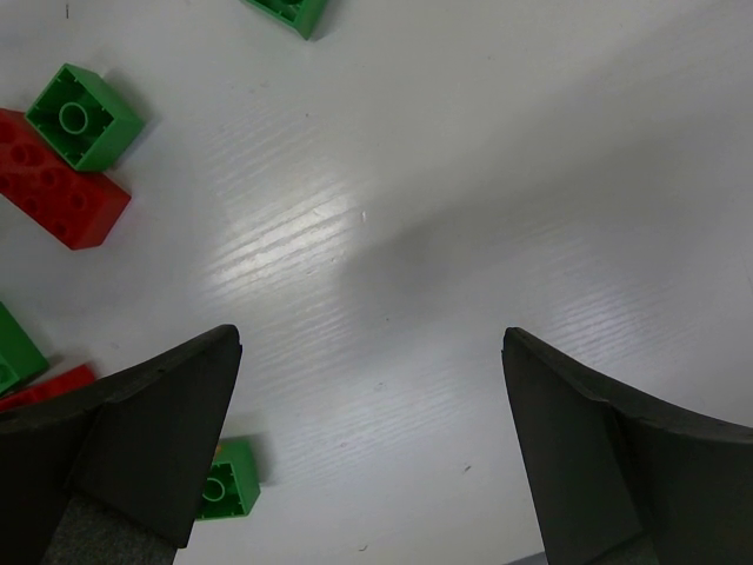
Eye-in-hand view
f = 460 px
Of the two sideways gaps around the red long lego at [74, 205], is the gap to the left border the larger one?
no

For the dark green lego at [21, 361] to come early in a sideways sweep across the picture, which side should the sweep start on, right or left?
left

